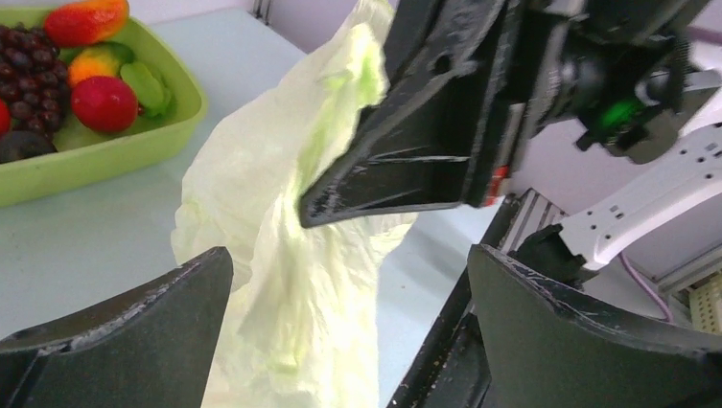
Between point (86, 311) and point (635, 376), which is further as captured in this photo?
point (86, 311)

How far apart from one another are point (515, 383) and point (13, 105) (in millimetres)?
596

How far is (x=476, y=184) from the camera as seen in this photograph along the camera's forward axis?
0.19 metres

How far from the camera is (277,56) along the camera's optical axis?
0.83m

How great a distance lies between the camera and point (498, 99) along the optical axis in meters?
0.18

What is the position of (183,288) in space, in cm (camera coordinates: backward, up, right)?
(-10.6, -2.2, -4.6)

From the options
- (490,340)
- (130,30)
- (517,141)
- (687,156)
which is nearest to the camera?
(490,340)

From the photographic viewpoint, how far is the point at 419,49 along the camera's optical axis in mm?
169

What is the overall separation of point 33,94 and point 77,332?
57.8 cm

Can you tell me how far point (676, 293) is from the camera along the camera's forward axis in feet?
2.56

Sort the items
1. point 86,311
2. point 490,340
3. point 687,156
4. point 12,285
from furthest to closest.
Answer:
point 687,156, point 12,285, point 490,340, point 86,311

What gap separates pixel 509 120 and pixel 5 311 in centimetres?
46.5

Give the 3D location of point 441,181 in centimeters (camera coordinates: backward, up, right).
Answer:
(-19.4, 1.1, 3.7)

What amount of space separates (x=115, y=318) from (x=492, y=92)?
0.15 metres

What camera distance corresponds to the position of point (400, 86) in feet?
0.53

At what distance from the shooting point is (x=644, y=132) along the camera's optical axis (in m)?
0.25

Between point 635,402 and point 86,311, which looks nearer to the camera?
point 635,402

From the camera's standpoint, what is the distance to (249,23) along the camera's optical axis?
87.6 cm

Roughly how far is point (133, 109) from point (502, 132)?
51.9cm

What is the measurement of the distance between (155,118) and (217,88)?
0.14 metres

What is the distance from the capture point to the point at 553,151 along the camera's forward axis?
79.1cm

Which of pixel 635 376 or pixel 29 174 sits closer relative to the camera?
pixel 635 376

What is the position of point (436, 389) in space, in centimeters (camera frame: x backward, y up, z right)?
(-48.6, -21.9, 8.9)
